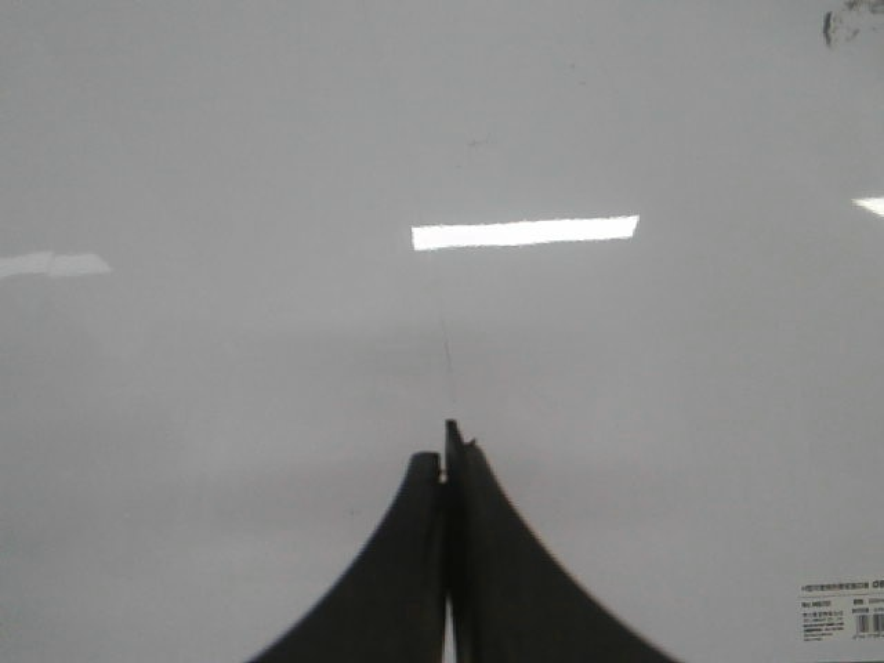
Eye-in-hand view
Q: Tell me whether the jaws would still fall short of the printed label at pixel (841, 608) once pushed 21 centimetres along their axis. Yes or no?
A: no
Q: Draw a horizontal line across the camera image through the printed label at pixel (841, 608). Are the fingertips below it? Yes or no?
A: No.
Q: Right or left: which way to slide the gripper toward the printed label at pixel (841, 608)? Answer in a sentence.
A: To center on the printed label at pixel (841, 608), the arm must translate right.
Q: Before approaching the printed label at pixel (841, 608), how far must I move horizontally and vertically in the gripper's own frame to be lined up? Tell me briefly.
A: You'd move 16.6 centimetres right and 14.6 centimetres down.
